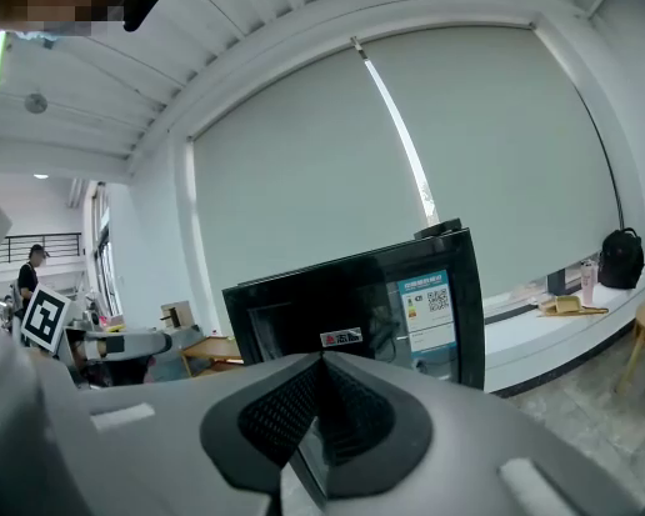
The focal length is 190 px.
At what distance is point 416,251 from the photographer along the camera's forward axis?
223 millimetres

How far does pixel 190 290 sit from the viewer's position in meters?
1.307

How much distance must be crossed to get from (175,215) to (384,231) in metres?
1.606

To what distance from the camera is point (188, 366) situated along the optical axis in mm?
1055

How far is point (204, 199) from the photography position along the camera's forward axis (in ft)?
4.762

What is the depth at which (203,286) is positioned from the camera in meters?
1.397

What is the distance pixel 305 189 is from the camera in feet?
3.818

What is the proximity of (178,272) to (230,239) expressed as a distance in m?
0.561

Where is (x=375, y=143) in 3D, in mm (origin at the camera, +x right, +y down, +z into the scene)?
(314, -684, 1004)

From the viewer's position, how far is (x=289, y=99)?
3.768ft

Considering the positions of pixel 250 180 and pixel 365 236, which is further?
pixel 250 180

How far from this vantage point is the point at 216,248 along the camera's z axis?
143.1 cm

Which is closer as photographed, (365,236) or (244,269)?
(365,236)

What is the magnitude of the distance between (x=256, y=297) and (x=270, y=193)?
3.667 ft

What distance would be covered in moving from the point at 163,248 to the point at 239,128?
1238mm

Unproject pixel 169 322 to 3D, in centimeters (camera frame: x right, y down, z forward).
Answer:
(-133.4, 56.2, 133.4)

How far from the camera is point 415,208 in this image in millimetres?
976

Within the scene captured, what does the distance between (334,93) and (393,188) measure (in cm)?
78.9

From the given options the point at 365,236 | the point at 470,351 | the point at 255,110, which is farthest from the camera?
the point at 255,110

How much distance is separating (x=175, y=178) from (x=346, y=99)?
149.8 centimetres

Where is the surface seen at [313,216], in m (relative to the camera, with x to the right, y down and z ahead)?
(-0.059, -0.258, 1.164)

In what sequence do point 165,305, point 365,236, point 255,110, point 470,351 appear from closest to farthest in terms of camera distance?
point 470,351 < point 365,236 < point 255,110 < point 165,305
